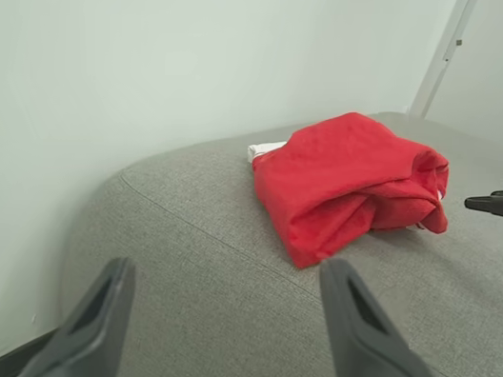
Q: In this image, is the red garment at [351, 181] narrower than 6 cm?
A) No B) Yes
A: A)
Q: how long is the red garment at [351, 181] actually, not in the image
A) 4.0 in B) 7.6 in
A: B)
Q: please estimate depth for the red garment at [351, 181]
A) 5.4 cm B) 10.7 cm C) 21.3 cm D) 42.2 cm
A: D)
